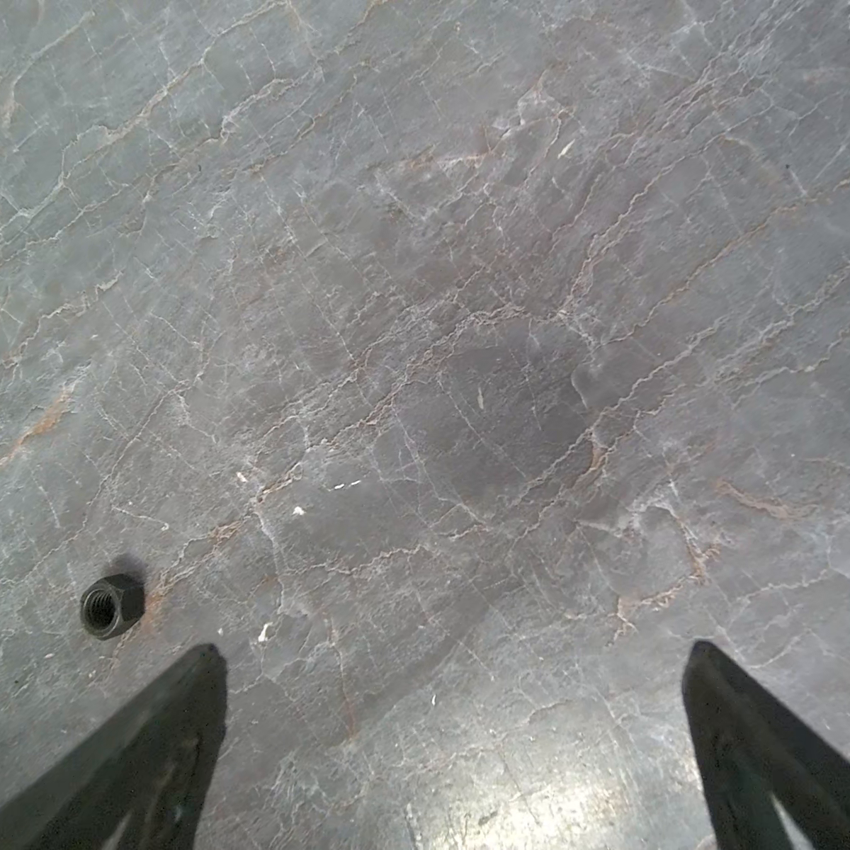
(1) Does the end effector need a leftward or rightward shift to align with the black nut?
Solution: left
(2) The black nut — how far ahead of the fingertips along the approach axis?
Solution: approx. 80 mm
